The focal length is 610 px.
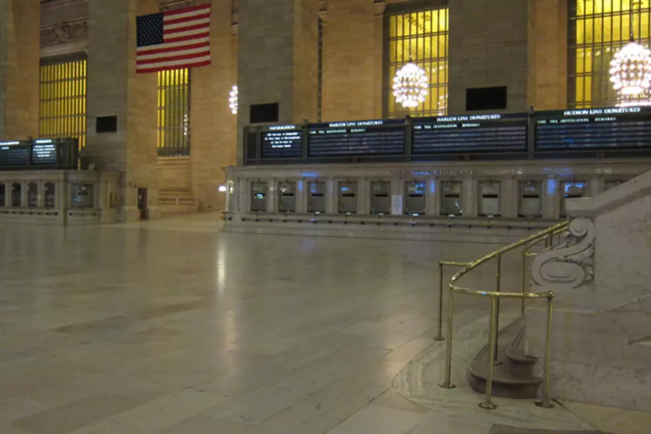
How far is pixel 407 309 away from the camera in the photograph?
7.65 metres

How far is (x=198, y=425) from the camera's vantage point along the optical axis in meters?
3.75

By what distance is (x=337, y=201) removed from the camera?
2064 centimetres

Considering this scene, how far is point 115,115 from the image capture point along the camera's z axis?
2848 cm

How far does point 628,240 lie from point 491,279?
224 inches

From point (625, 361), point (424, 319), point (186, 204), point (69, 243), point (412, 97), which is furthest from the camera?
point (186, 204)

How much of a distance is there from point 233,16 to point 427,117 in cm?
2278

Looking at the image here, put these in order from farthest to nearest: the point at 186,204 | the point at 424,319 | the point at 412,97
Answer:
the point at 186,204 > the point at 412,97 > the point at 424,319

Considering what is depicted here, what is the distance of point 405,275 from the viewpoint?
10.9 meters

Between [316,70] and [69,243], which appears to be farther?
[316,70]

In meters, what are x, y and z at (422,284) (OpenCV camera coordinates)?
(1.55, 1.07, 9.83)

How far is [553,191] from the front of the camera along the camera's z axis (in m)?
17.4

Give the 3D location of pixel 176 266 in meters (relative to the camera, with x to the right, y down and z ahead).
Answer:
(-2.88, 0.95, 11.85)

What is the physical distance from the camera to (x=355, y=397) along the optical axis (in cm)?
435

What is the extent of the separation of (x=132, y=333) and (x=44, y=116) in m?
47.0

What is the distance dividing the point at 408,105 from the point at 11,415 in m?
25.8

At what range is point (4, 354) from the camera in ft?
17.5

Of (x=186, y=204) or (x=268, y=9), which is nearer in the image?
(x=268, y=9)

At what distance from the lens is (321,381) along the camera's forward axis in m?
4.69

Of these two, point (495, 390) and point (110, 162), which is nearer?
point (495, 390)

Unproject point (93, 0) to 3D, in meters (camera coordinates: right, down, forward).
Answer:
(-11.02, -10.30, 29.23)

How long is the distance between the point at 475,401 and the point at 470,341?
5.55ft

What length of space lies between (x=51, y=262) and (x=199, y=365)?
845cm
